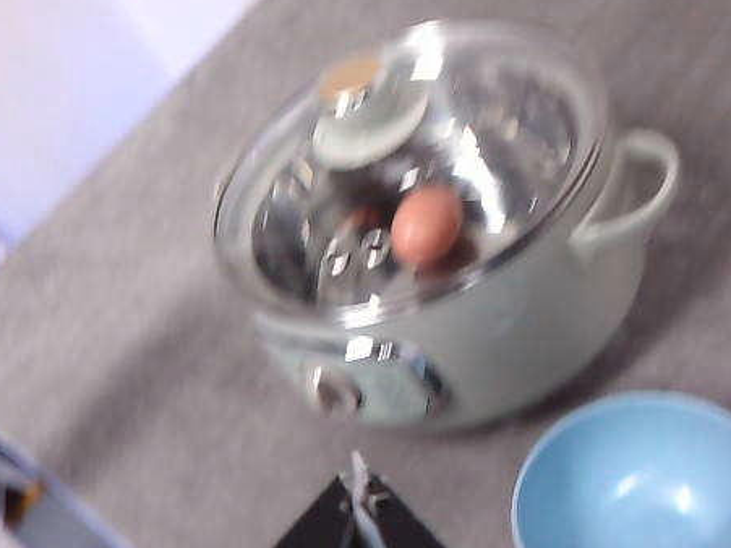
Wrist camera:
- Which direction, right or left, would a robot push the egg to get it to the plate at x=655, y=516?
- right
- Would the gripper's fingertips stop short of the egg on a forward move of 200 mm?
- yes
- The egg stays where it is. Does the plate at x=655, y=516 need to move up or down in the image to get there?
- up
